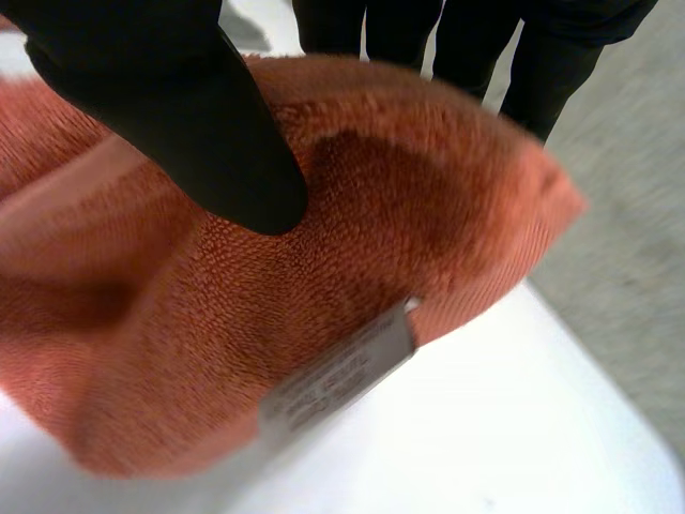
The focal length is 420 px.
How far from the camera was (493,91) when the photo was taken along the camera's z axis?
0.605 metres

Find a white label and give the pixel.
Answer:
(343, 375)

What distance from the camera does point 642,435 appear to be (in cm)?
55.4

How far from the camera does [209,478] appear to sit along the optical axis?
8.28 inches

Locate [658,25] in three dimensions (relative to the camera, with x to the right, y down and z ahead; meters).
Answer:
(0.373, -0.266, 0.487)

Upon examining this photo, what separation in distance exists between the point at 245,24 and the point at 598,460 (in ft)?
2.167

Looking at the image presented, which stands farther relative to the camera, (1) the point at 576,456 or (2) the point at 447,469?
(1) the point at 576,456

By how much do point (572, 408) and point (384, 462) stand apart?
31.0 cm

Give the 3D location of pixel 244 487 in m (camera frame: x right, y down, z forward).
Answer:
(-0.049, 0.122, 0.218)

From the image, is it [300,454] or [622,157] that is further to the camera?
[622,157]

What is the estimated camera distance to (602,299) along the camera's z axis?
587 millimetres

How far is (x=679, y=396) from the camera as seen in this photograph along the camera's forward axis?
560 millimetres

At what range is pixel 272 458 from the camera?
23.6 centimetres

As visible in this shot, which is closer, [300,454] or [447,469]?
[300,454]

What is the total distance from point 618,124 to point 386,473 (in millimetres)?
514

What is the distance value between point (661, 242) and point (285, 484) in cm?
55.3

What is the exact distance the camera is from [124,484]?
187 millimetres

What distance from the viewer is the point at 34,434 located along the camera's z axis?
0.179 meters
